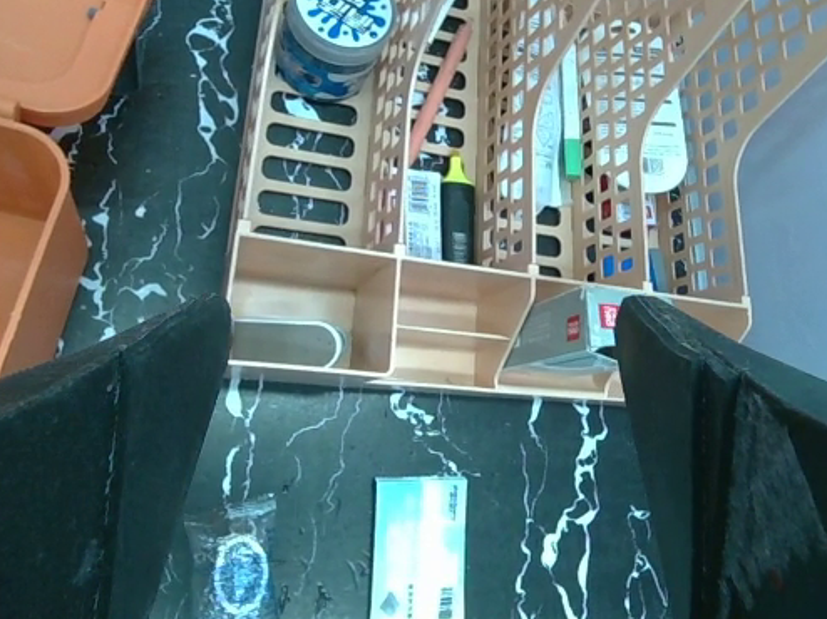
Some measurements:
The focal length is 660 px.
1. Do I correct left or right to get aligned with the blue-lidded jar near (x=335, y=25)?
left
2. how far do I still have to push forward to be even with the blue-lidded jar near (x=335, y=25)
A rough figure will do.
26 cm
